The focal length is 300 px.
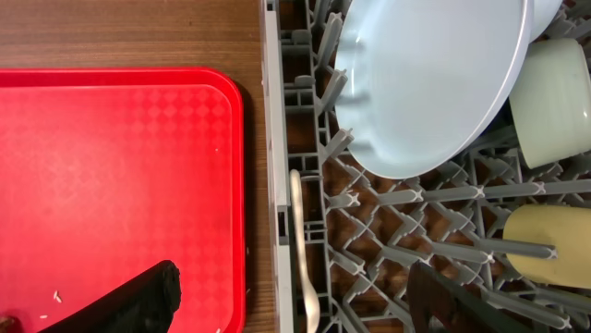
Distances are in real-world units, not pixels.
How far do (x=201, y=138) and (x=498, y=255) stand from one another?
0.34 m

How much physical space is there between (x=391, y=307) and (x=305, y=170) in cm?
16.1

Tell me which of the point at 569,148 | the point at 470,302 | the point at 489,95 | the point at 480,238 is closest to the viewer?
the point at 470,302

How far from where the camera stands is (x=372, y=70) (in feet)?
0.96

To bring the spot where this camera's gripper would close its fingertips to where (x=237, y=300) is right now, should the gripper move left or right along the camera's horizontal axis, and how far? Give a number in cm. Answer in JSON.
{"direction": "left", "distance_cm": 5.4}

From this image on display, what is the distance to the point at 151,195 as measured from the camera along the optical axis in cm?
31.7

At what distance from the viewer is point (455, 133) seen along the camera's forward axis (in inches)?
7.36

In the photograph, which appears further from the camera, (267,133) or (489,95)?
(267,133)

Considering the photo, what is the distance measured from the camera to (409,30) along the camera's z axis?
251mm

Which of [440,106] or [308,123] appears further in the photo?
[308,123]

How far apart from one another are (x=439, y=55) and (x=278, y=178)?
0.15 m

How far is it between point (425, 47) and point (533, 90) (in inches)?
3.81

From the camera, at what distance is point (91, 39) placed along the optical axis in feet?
1.13

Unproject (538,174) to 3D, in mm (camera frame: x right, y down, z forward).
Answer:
(266, 9, 321)

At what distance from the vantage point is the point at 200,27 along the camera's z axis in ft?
1.16

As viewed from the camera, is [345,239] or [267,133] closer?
[267,133]

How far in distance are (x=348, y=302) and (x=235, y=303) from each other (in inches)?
4.45

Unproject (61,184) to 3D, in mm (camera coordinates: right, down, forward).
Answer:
(-245, 20, 314)

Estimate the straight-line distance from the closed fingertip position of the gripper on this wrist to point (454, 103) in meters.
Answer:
0.16

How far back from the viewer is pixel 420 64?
236 millimetres

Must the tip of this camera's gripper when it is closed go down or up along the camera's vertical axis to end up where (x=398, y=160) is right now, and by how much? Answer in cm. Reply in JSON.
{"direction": "up", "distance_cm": 3.9}

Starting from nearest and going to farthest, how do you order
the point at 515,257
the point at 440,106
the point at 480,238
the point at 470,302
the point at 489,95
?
1. the point at 470,302
2. the point at 489,95
3. the point at 440,106
4. the point at 515,257
5. the point at 480,238

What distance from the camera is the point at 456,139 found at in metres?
0.18

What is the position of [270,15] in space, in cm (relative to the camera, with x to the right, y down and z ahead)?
(-1.9, -12.5, 24.8)

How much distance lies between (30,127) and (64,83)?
0.192ft

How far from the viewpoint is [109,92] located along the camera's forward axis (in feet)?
1.09

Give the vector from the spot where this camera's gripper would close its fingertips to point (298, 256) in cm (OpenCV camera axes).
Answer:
(0.6, 5.2, 19.1)
